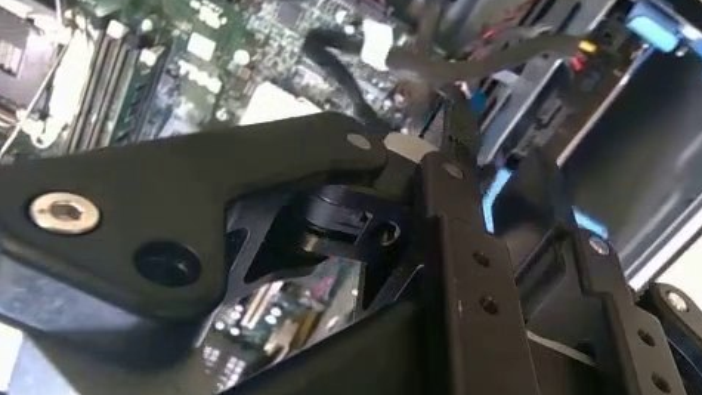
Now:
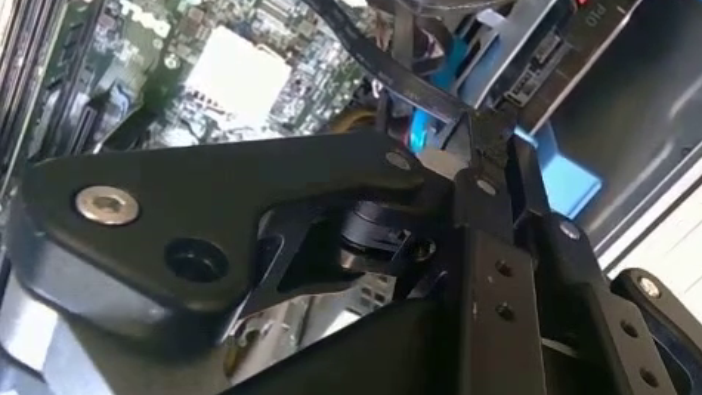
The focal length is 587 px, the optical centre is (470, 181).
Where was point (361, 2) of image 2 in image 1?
[383, 67]
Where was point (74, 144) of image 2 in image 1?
hidden
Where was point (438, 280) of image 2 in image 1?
on the gripper
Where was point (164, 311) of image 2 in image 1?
on the gripper
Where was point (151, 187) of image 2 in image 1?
on the gripper
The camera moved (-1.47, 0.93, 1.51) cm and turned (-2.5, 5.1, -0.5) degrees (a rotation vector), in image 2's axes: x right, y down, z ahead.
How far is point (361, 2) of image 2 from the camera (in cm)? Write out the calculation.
Match in image 1: (383, 67)
Lens distortion: small
With the camera's turn undone = (383, 67) rotated by (2.5, -5.1, 0.5) degrees = (329, 37)
Shift in y = 37 − 2 = 35 px
Pixels from centre = 37 − 181 = -144 px
Depth = (focal length × move down − pixels from centre × move ahead) / shift = (587 × 0.93 − (-144) × 1.51) / 35 = (545.91 − (-217.44)) / 35 = 763.35 / 35 = 21.8 cm
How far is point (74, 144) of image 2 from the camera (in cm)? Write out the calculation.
Match in image 1: hidden, so can't triangulate
Depth by eye ≈ 33.1 cm
